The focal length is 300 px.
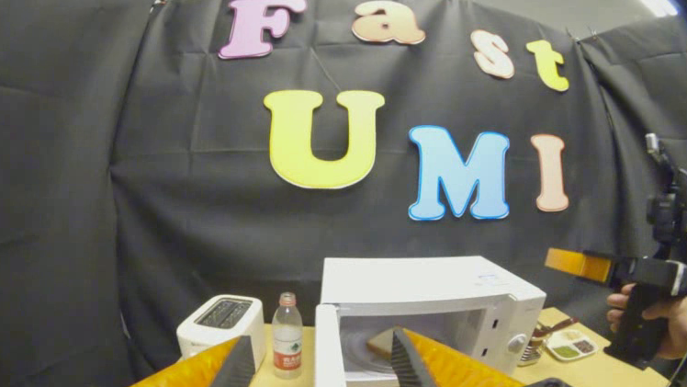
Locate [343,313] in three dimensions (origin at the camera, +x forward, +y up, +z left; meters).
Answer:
(0.447, -0.224, -0.002)

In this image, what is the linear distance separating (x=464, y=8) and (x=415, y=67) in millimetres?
513

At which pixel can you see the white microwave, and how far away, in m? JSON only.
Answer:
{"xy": [433, 289], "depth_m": 0.514}

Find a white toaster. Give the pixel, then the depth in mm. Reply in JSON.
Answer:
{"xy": [222, 323], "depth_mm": 482}

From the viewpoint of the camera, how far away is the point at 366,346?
0.58 m

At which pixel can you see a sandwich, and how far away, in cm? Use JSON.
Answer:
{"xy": [381, 342], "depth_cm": 57.3}

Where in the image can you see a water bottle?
(287,337)

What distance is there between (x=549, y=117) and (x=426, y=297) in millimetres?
986

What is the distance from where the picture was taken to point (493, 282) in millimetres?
532

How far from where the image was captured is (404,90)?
34.48 inches

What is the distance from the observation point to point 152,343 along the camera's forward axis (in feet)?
2.48

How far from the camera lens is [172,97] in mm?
772

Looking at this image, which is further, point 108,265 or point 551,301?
point 551,301

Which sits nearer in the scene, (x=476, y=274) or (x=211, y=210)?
(x=476, y=274)

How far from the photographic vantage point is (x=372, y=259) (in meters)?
0.73

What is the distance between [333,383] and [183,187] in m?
0.74

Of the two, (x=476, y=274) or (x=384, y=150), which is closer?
(x=476, y=274)

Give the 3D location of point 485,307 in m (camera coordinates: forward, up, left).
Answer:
(0.482, -0.243, -0.281)

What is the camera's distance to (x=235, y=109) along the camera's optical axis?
0.81 metres

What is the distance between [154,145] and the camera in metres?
0.76

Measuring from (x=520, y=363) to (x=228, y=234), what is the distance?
901mm
